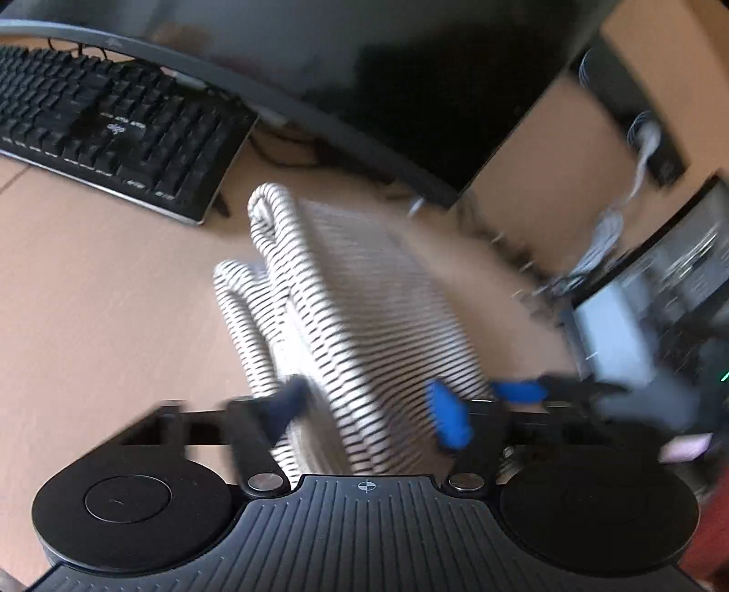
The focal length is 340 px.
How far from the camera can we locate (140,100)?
8.65 inches

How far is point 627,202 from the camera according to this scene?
44.3 centimetres

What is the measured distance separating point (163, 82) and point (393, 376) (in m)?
0.333

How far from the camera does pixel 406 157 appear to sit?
269 millimetres

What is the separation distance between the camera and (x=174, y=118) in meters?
0.236

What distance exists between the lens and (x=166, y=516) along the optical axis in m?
0.045

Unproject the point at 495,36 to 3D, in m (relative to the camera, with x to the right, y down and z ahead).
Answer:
(0.098, -0.202, 0.189)

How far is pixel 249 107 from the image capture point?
11.25 inches

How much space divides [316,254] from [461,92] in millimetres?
192

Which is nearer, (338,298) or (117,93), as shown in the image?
(338,298)

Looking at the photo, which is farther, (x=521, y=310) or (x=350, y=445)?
(x=521, y=310)

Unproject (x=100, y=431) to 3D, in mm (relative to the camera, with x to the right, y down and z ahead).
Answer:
(-142, 71, 131)

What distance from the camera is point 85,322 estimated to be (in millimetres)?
155

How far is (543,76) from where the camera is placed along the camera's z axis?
20.4 cm

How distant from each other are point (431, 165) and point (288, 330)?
0.659 feet

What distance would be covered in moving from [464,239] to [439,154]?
0.809 ft

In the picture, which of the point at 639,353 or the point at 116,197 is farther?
the point at 639,353

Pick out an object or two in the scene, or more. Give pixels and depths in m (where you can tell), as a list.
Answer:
- desk (91, 291): 0.166 m
- striped garment (364, 300)
- keyboard (119, 132): 0.205 m
- monitor (364, 68): 0.221 m
